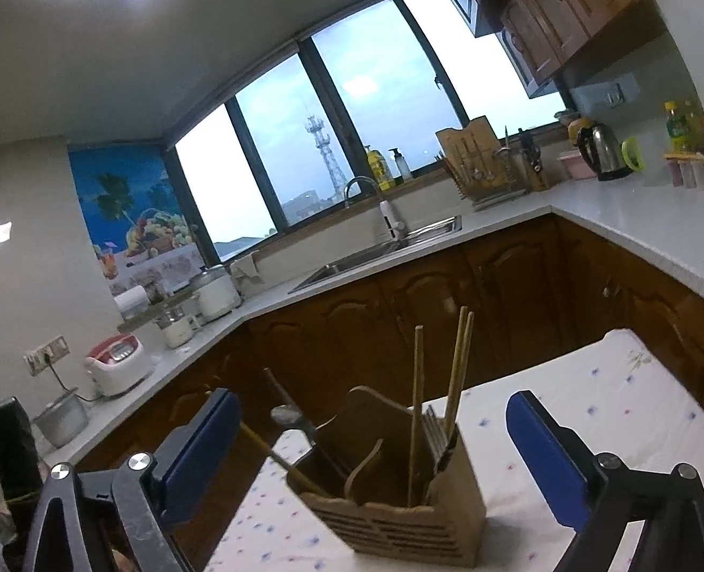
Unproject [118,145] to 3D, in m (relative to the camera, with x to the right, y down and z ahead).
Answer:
(-1.672, -1.004, 1.744)

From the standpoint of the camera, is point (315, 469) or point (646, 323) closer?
point (315, 469)

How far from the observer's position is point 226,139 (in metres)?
2.053

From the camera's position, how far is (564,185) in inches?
45.84

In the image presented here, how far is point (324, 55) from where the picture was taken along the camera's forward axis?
1.690m

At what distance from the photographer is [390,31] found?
5.029 feet

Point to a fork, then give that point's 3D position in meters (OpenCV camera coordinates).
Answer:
(436, 430), at (0.062, 0.107, 0.221)

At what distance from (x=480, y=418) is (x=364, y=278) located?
0.920 metres

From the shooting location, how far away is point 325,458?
0.945 ft

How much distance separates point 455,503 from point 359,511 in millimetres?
80

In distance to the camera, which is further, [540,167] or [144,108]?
[144,108]

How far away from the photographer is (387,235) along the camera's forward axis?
68.83 inches

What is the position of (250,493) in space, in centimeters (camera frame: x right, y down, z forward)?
(-17.2, 33.6, 44.2)

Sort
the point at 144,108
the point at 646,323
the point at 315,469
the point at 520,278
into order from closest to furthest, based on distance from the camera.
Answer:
1. the point at 315,469
2. the point at 646,323
3. the point at 520,278
4. the point at 144,108

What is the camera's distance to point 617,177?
2.921 feet

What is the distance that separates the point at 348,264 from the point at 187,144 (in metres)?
1.668

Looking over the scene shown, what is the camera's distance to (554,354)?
115.3 centimetres

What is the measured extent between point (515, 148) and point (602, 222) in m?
0.917
